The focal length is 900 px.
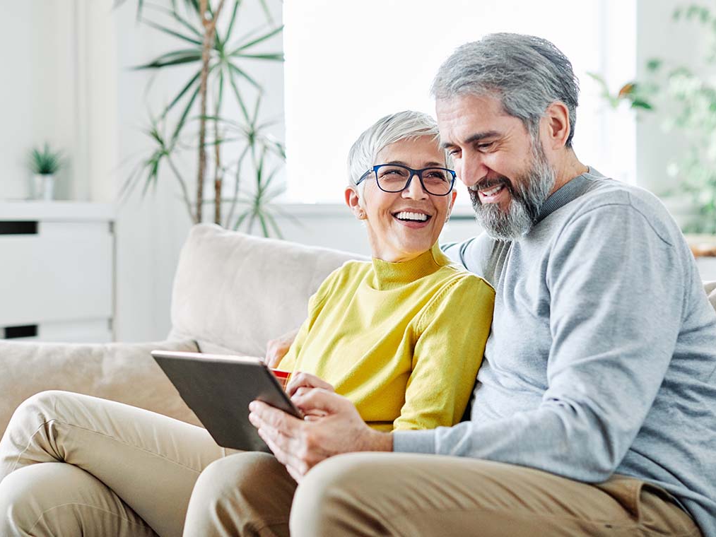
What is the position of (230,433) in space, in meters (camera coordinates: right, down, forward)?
(-0.21, 0.27, 1.48)

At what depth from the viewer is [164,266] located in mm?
3575

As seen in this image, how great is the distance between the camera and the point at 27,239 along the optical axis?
10.6ft

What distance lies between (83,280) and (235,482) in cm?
223

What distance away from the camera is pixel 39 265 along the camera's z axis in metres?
3.27

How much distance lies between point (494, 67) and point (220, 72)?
2.00 meters

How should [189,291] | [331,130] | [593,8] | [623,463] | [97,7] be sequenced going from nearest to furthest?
[623,463] → [189,291] → [97,7] → [331,130] → [593,8]

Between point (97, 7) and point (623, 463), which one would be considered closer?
point (623, 463)

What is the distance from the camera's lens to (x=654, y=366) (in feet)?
3.91

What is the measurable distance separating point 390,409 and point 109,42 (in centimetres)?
234

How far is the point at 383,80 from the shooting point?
452 centimetres

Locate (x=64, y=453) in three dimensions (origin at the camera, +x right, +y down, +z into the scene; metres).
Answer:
(-0.54, 0.34, 1.64)

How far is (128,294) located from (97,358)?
1372 mm

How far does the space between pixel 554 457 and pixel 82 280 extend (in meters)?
2.56

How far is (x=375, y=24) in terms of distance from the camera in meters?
4.49

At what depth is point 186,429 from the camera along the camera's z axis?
171 centimetres

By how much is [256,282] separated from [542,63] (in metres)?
1.00

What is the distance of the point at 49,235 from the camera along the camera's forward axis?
3.29m

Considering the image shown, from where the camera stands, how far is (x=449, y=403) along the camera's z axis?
1422mm

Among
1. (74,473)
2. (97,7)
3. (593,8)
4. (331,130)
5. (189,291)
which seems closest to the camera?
(74,473)

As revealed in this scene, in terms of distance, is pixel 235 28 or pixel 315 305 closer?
pixel 315 305

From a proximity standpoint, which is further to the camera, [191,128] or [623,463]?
[191,128]

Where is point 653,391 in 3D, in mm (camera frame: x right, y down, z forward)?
(395, 164, 1195)
